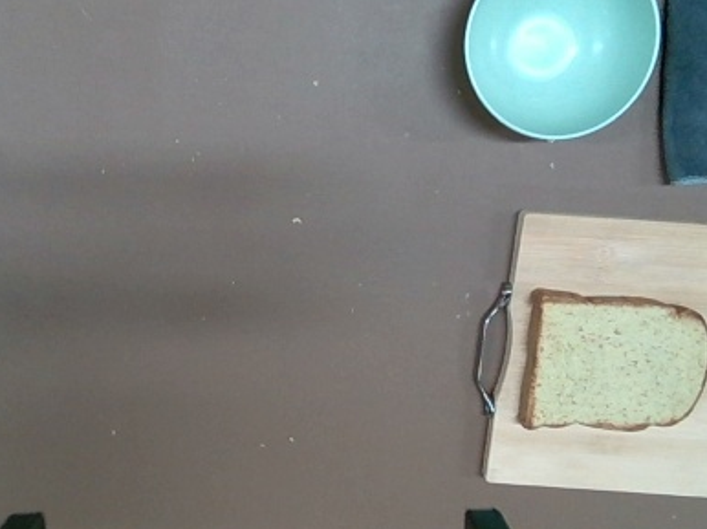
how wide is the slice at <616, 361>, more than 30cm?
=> no
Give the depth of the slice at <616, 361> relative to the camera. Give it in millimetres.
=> 583mm
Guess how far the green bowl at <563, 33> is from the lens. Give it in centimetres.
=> 52.2cm
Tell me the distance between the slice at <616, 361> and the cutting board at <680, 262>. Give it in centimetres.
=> 9.4cm
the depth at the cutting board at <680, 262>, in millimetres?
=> 562mm
